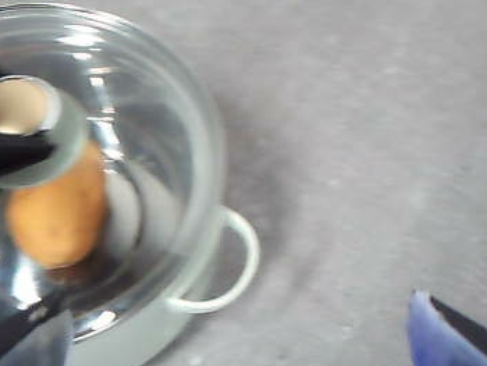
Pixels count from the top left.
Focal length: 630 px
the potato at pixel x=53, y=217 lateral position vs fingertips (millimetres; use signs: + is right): -123
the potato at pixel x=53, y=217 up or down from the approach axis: down
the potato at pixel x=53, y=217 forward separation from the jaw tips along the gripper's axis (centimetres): 26.1
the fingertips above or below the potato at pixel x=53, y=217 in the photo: below
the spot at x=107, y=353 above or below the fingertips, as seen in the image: below
